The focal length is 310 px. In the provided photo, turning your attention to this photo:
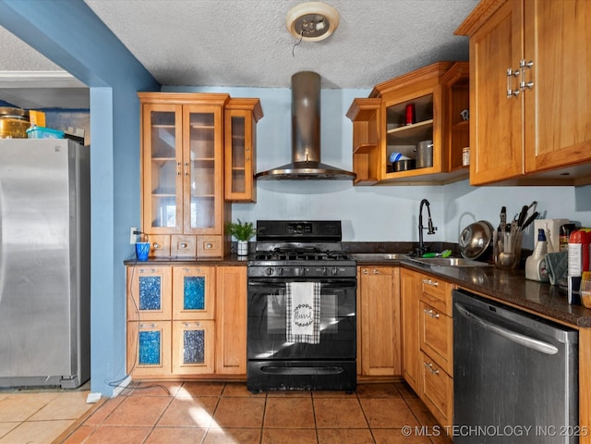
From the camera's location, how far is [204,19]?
1907mm

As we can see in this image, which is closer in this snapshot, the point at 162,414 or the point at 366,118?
the point at 162,414

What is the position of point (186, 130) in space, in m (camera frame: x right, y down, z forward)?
(-0.88, -0.73, 2.46)

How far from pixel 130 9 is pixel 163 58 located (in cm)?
55

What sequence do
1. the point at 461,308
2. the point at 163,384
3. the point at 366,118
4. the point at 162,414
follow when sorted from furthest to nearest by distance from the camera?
the point at 366,118
the point at 163,384
the point at 162,414
the point at 461,308

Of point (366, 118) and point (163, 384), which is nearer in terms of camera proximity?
point (163, 384)

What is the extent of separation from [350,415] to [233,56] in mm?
2596

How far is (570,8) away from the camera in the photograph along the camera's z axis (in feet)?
3.53

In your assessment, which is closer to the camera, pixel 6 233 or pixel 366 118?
pixel 6 233

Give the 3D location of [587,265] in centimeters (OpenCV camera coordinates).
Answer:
(100, 15, 105)

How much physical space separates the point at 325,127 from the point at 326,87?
364mm

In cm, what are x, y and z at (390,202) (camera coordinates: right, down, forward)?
(89, -19, 291)

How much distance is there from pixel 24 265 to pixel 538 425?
9.37 ft

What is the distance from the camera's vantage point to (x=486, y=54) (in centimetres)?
154

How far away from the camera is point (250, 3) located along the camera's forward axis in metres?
1.76

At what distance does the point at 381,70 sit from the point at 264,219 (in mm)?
1619

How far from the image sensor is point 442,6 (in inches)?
70.5

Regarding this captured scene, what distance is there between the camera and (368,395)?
2.10m

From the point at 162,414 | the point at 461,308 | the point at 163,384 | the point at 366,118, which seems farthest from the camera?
the point at 366,118

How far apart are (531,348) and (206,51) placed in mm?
2523

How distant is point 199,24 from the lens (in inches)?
76.9

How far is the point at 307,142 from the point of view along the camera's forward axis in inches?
104

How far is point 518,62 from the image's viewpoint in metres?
1.32
